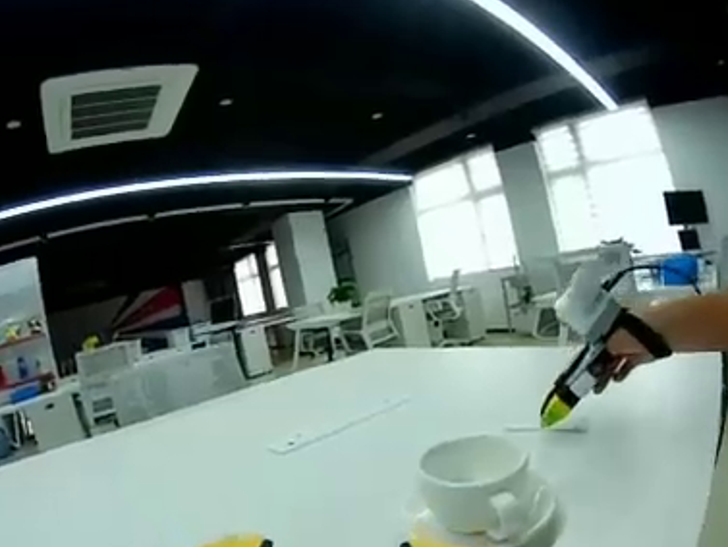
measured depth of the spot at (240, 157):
3.96 m
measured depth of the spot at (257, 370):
5.52 m
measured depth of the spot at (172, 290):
5.14 m
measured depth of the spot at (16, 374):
2.64 m
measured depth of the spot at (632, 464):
0.34 m
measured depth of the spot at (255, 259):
5.80 m
